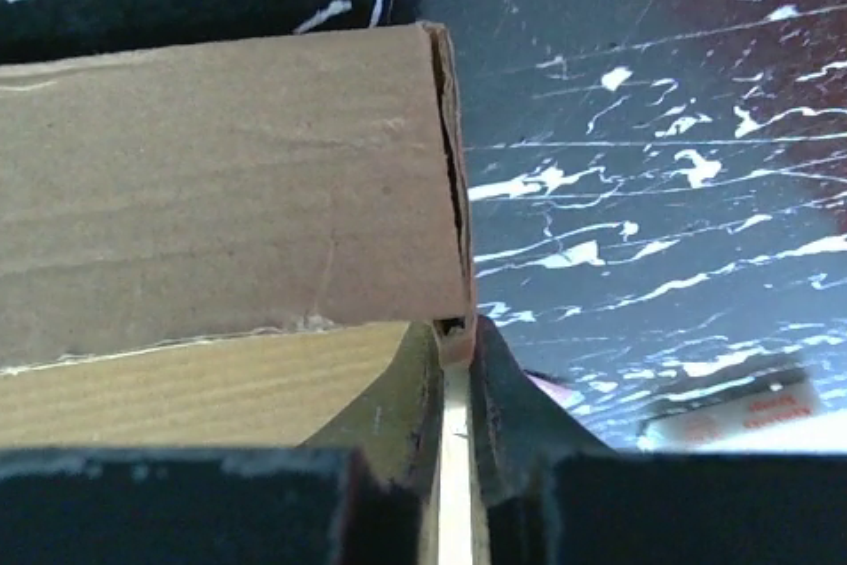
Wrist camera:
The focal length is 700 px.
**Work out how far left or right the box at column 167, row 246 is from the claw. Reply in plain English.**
Laterally, the box lies away from the gripper tips by 3.8 cm left.

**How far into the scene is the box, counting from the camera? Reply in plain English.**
From the lens, the box is about 9.2 cm away.

